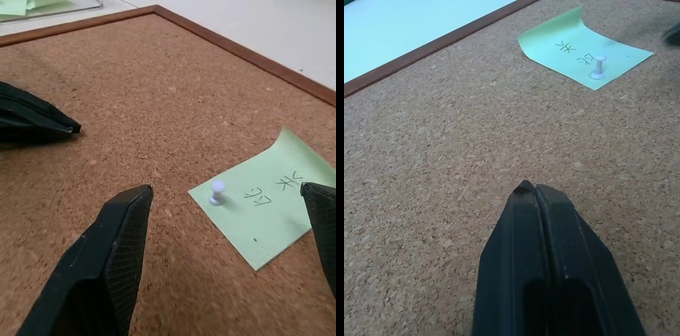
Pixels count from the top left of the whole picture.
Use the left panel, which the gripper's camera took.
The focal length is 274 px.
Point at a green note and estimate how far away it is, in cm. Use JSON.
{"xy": [270, 203], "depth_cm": 13.6}
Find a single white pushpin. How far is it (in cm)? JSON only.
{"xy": [217, 191], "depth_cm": 12.7}
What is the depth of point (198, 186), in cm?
14.2
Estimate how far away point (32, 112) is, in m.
0.15
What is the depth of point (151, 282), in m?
0.11
